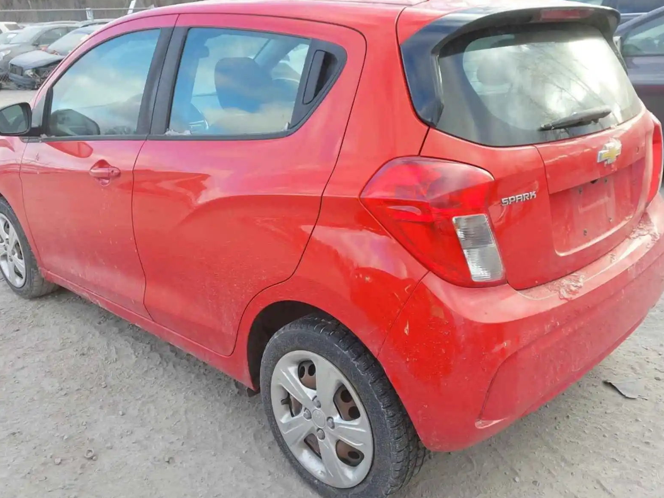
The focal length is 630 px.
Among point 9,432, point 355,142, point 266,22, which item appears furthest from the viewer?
point 9,432

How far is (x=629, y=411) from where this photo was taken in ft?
9.32

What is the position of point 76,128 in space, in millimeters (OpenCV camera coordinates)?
(-1334, -627, 3287)

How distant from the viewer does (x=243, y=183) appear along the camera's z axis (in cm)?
233

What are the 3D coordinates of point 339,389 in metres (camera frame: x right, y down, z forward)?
(0.03, 0.50, 2.26)

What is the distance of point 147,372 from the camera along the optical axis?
10.9 feet

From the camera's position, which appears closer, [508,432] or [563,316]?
[563,316]

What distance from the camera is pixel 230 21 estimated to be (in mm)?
2580

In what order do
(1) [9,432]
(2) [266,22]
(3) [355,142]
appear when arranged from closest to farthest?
(3) [355,142] < (2) [266,22] < (1) [9,432]

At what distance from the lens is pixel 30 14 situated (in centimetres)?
2716

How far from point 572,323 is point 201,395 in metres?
1.83

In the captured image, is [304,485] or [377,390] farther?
[304,485]

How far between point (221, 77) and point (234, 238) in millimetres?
684

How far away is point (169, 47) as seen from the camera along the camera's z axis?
2.81 meters

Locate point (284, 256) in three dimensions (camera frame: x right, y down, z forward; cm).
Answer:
(-17, 3, 222)

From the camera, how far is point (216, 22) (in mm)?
2636

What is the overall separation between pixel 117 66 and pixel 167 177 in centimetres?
84

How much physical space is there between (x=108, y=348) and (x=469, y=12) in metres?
2.63

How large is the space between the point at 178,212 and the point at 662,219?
2031 millimetres

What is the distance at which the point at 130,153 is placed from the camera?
2.84 metres

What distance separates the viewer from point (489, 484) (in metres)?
2.48

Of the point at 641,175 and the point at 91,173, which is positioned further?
the point at 91,173

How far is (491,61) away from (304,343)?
3.78 feet
